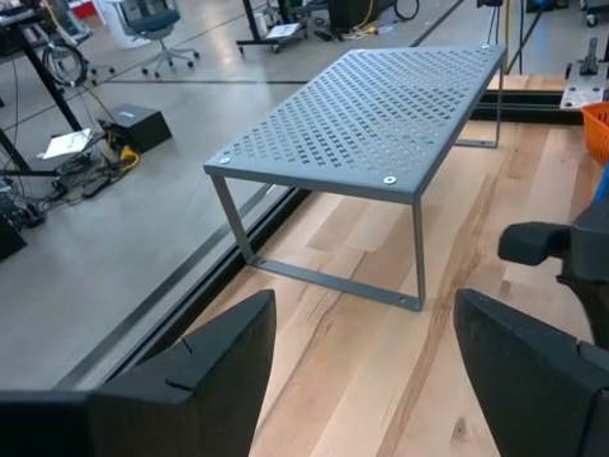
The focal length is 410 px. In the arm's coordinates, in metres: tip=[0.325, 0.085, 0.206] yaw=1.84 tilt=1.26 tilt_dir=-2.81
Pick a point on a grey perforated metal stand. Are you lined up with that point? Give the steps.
Grey perforated metal stand: at (364, 121)
Where the gripper would land, going straight down: below the picture
Gap right in the picture ≈ 0.005 m
Gap up in the picture ≈ 0.311 m
Picture right, in the arm's axes = (cos(yaw), sin(yaw)) = (cos(1.84), sin(1.84)) = (-0.266, 0.964)
Picture up, in the arm's axes = (-sin(yaw), cos(yaw)) = (-0.964, -0.266)
Move = gap right × picture right + gap up × picture up = 0.005 × (-0.266, 0.964) + 0.311 × (-0.964, -0.266) = (-0.301, -0.078) m
Goal = tip + move = (0.325, 0.085) + (-0.301, -0.078) = (0.024, 0.007) m
Length of the move = √((-0.301)² + (-0.078)²) = 0.311 m
Lined up (within 0.02 m)? 0.311 ≥ 0.02, so no
